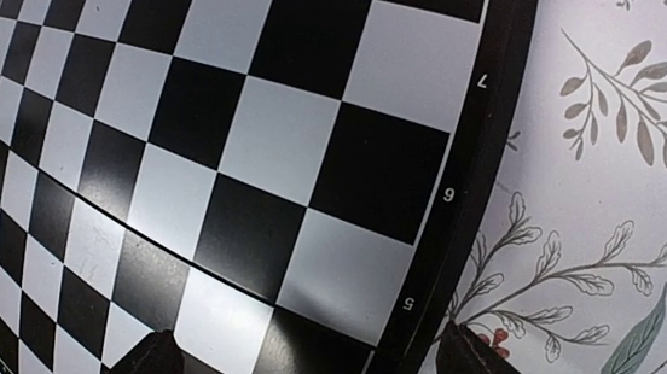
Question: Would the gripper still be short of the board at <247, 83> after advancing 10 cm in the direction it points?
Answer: no

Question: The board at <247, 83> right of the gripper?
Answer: no

